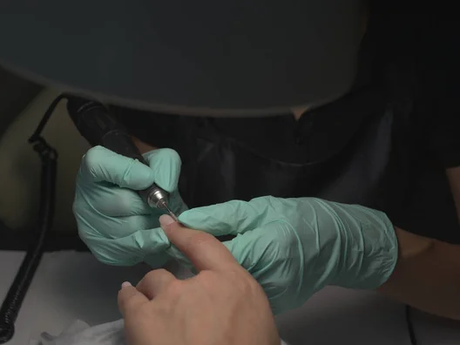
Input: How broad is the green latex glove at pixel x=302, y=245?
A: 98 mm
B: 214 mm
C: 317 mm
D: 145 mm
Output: A: 98 mm
